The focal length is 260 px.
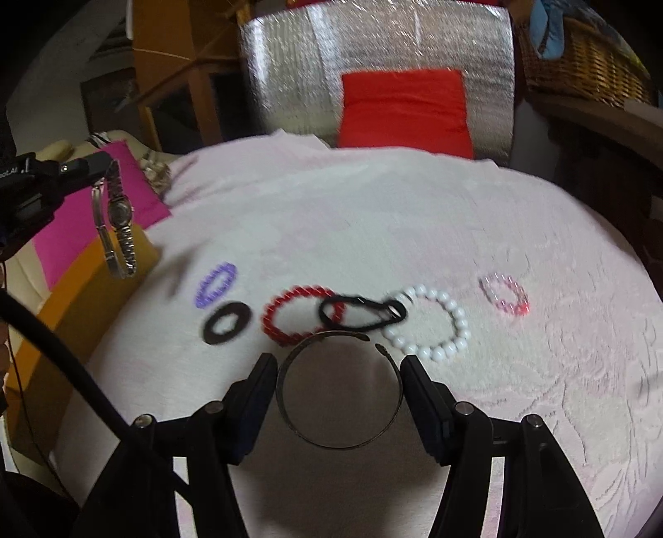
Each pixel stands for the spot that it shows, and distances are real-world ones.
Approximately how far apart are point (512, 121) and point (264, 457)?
106.0 cm

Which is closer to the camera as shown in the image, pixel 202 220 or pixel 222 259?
pixel 222 259

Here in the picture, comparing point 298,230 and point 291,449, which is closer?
point 291,449

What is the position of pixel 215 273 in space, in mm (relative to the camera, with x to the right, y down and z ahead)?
(-137, -21, 267)

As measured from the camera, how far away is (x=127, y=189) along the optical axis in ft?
1.407

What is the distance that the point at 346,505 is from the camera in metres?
0.100

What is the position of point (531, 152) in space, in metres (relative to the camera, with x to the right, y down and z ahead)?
(0.727, -0.518, 0.631)

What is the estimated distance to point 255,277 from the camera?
24.8 cm

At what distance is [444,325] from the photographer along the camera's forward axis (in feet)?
0.582

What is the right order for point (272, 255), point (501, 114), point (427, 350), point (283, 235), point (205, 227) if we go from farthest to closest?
point (501, 114), point (205, 227), point (283, 235), point (272, 255), point (427, 350)

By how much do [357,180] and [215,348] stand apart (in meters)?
0.355

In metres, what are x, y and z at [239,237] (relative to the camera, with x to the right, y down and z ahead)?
(-0.126, -0.070, 0.312)

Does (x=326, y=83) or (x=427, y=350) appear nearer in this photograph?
(x=427, y=350)

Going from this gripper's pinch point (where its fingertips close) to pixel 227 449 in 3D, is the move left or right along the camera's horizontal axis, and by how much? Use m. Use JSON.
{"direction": "left", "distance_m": 0.033}

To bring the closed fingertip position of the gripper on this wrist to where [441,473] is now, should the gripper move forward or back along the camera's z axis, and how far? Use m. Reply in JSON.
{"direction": "back", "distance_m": 0.024}

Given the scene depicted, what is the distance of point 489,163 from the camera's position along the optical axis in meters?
0.449

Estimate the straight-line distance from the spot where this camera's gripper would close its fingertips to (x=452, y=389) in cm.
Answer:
7.8

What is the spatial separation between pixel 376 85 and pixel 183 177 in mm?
649

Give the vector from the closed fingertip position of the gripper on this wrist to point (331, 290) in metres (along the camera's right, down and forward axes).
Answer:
(-0.005, -0.038, 0.089)

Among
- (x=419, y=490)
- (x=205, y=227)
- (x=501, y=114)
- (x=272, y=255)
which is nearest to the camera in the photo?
(x=419, y=490)

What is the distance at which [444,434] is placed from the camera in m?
0.065

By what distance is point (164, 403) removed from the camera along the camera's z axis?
5.99 inches

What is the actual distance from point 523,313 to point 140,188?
0.752m

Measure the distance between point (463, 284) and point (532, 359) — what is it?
0.294 feet

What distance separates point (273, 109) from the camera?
825 millimetres

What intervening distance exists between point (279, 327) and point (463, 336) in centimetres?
13.9

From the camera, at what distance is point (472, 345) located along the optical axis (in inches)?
6.35
